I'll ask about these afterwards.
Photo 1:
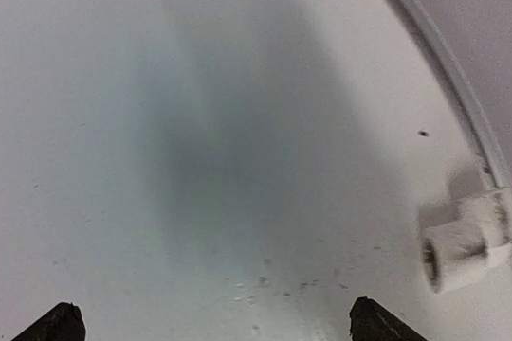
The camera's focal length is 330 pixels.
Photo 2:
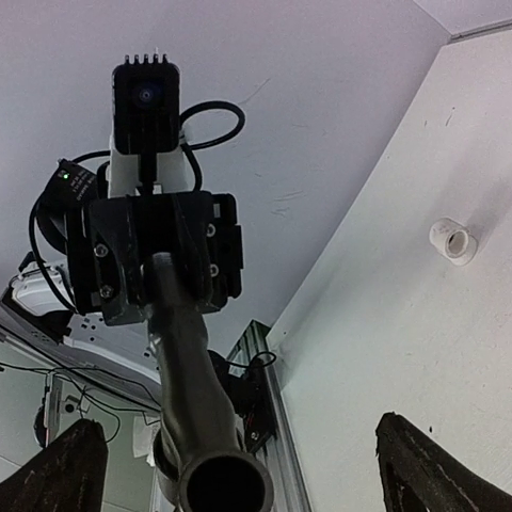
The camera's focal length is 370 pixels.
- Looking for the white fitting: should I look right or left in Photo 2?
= right
